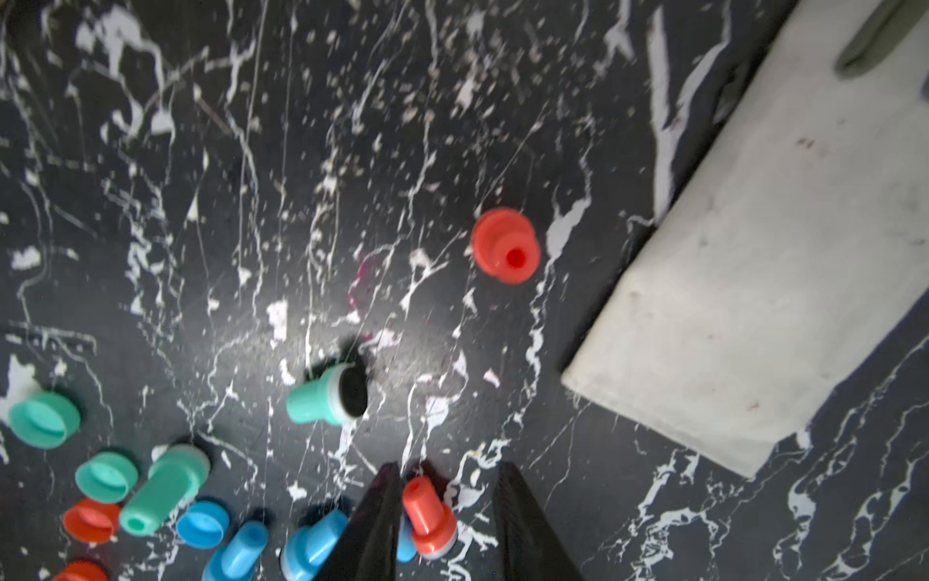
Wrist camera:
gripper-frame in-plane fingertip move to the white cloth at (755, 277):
Right: 0.14 m and up: 0.03 m
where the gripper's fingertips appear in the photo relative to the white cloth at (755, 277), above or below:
Below
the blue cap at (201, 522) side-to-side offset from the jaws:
Left: 0.15 m
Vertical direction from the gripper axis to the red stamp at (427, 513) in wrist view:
Down
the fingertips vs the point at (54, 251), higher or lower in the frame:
Lower
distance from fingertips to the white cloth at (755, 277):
0.16 m
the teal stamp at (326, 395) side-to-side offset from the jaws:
Left: 0.06 m
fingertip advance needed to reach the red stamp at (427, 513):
0.05 m
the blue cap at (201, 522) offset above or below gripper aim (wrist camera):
Down: 0.11 m
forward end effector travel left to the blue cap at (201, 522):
0.05 m
